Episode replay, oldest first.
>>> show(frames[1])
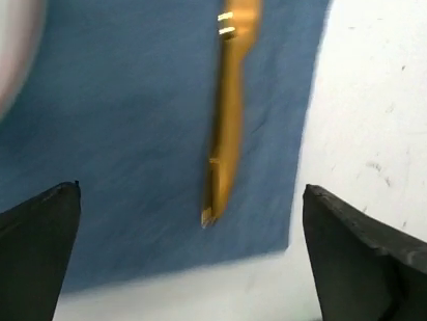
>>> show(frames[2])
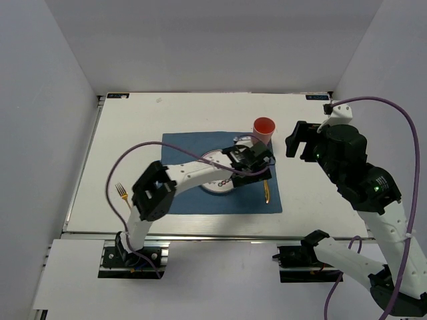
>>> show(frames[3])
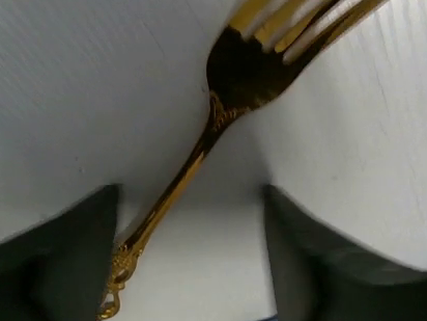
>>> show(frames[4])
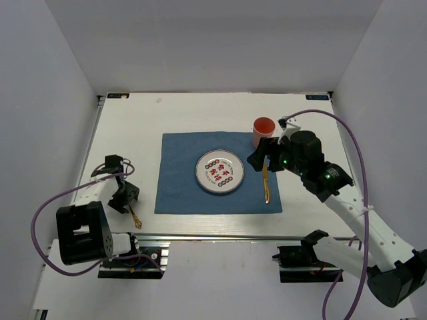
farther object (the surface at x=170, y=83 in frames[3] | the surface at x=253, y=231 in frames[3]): The surface at x=253, y=231 in frames[3].
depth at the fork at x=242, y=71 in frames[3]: 0.116 m.
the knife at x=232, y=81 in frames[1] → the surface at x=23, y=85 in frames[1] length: 0.097 m.
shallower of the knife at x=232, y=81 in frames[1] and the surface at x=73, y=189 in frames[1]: The surface at x=73, y=189 in frames[1].
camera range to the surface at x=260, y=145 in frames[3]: 0.135 m.
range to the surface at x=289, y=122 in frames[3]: 0.129 m.
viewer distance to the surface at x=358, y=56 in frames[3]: 0.116 m.
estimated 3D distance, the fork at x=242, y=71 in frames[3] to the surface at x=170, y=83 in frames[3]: 0.022 m.
